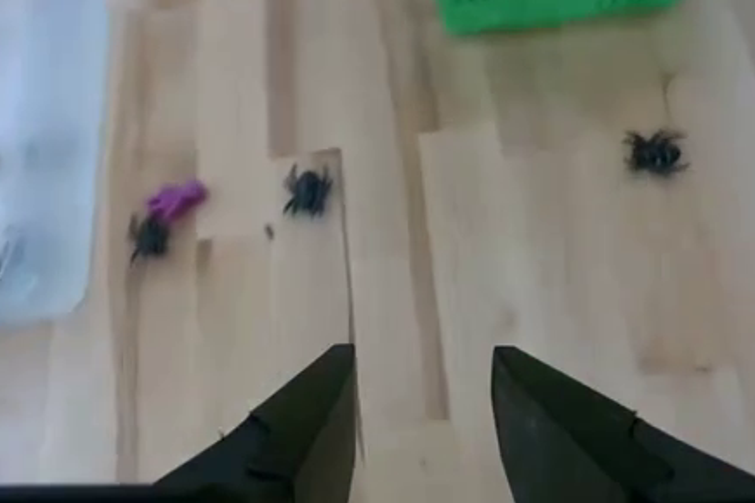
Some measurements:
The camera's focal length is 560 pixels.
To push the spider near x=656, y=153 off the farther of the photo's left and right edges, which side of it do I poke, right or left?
right
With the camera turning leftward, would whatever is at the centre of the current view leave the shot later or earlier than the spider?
later
